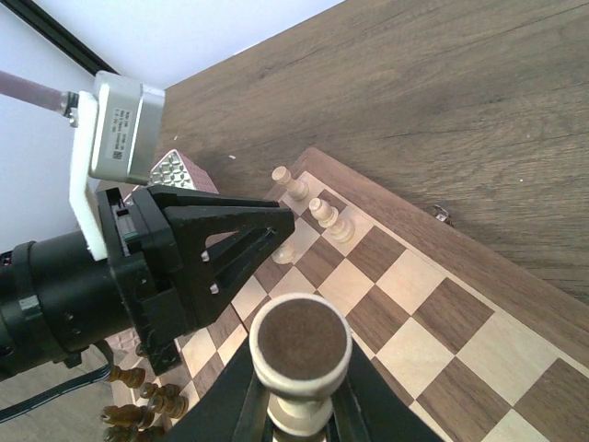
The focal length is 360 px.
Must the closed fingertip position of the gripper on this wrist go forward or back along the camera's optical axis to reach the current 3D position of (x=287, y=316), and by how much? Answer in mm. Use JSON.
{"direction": "back", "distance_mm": 30}

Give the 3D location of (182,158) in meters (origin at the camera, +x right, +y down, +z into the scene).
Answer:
(-0.128, -0.072, 0.417)

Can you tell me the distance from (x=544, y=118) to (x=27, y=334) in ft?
1.041

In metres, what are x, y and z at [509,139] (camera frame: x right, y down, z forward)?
(0.150, -0.056, 0.246)

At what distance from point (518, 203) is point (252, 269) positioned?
0.169 meters

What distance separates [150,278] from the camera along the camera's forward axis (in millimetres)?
146

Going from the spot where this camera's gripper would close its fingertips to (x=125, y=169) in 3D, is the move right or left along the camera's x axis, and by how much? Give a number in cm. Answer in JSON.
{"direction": "left", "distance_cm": 7.1}

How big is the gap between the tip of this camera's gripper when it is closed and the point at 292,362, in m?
0.038

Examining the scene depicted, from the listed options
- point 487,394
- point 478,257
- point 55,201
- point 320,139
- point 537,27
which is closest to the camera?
point 487,394

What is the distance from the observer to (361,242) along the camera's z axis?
0.805ft

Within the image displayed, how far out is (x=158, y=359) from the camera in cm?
16.1

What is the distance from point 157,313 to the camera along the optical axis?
154 mm

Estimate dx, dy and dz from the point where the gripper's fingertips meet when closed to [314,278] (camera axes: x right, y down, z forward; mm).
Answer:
(14, 6, 158)

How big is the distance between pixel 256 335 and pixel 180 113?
0.626 m

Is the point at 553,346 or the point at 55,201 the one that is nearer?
the point at 553,346

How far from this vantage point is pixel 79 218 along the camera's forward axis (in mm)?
148

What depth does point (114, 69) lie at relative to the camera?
76.9 cm

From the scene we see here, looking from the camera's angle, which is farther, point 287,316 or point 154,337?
point 154,337

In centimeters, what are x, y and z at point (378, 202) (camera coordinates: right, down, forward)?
(6.1, -1.3, 25.3)

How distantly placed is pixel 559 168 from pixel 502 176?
0.099ft

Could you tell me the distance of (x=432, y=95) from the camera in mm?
307

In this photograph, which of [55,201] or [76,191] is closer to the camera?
[76,191]

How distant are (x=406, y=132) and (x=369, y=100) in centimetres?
6.6

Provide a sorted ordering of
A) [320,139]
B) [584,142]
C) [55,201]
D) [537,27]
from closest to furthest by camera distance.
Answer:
[584,142] < [537,27] < [320,139] < [55,201]

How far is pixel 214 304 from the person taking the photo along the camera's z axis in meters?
0.191

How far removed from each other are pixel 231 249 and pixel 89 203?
91mm

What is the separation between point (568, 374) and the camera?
0.497 ft
